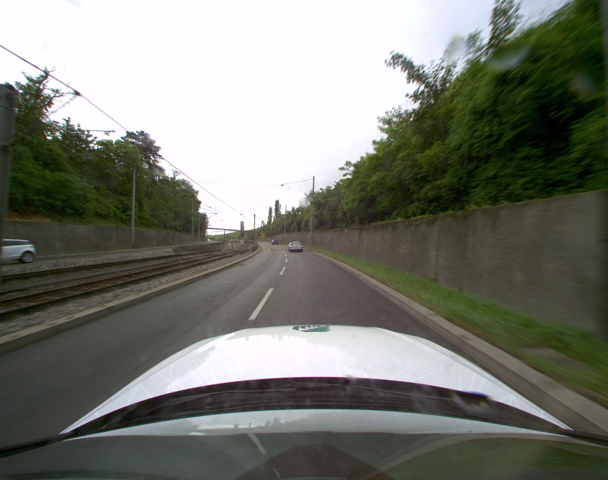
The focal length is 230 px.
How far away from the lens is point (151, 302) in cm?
601

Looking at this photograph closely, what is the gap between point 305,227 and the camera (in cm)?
5028

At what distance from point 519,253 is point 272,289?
19.4 feet

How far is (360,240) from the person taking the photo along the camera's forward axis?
48.5ft

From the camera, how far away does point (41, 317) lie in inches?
170

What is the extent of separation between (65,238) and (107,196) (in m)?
14.9

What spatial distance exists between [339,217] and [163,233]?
114 feet

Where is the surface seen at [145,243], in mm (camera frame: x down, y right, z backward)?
(692, -25785, -35950)

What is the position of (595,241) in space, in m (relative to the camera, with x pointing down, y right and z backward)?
(0.04, 3.74, -2.96)

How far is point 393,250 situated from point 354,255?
6.25 m

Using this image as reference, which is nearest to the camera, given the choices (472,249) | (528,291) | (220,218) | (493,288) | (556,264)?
(556,264)

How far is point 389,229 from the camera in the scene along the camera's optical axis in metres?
10.1

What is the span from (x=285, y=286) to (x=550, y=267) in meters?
6.17

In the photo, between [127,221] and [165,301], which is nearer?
[165,301]

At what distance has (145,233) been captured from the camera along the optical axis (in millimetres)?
36276

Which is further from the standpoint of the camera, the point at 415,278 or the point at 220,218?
the point at 220,218

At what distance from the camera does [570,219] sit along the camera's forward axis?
3223 mm

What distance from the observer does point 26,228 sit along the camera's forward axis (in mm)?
18890

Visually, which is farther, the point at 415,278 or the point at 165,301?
the point at 415,278

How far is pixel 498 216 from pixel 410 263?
3.72m

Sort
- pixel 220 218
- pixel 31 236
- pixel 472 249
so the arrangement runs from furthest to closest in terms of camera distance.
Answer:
pixel 220 218 → pixel 31 236 → pixel 472 249

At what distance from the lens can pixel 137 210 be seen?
38601 mm

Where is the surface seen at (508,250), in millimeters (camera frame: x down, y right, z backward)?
(222, 3652, -4144)
